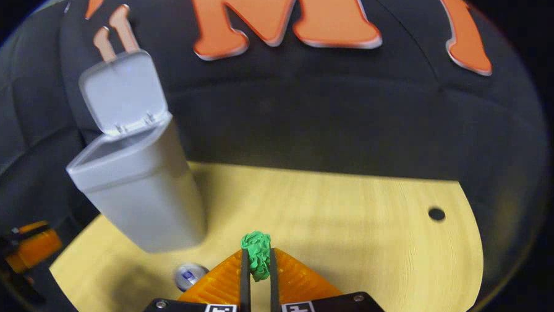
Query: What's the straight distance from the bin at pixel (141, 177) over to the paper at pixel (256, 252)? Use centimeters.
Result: about 24.2 cm
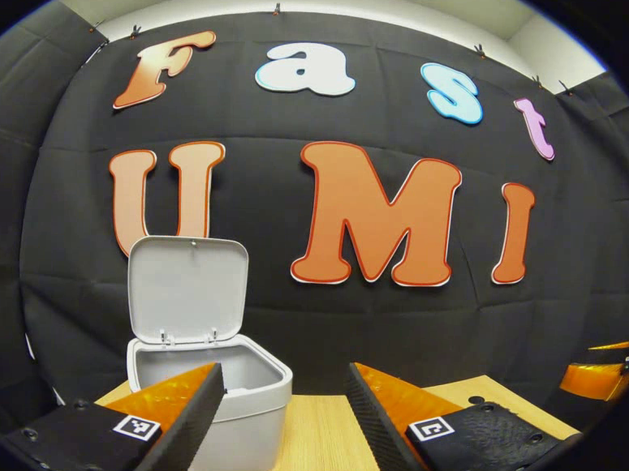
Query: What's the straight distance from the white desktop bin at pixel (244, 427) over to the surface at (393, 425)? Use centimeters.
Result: about 27.2 cm
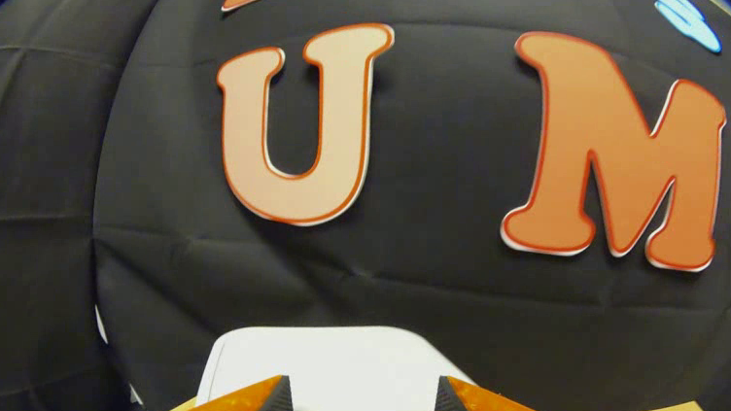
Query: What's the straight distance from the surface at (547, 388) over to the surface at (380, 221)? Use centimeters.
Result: about 40.8 cm
